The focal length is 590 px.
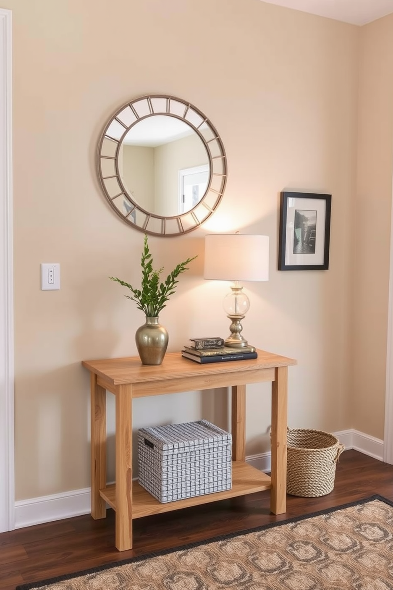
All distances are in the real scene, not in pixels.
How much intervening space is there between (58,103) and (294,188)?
140 centimetres

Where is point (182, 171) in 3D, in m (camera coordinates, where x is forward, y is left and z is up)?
(2.93, 0.07, 0.62)

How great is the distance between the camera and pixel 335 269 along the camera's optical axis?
11.6ft

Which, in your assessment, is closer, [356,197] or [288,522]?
[288,522]

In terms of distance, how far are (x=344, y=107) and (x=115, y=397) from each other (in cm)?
217

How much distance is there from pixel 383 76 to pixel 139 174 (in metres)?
1.62

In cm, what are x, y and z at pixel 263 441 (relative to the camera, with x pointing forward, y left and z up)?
(330, -38, -83)

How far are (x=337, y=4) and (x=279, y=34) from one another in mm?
346

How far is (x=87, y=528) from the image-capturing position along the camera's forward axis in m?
2.63

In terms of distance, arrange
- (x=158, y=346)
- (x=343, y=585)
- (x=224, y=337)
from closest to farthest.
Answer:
(x=343, y=585) → (x=158, y=346) → (x=224, y=337)

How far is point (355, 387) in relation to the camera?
3.67m

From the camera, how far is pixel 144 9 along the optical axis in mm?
2792

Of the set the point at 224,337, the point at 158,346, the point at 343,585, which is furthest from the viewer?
the point at 224,337

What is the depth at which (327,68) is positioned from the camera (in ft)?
11.1

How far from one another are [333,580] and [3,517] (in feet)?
4.66

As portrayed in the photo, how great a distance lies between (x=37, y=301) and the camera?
263cm

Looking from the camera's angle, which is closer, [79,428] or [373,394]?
[79,428]

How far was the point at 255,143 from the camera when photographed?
125 inches

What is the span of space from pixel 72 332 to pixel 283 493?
1248 mm

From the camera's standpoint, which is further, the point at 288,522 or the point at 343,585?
the point at 288,522

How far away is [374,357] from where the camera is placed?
3512 millimetres

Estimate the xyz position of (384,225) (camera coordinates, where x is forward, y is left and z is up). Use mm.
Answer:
(3402, -1096, 403)

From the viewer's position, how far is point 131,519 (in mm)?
2419
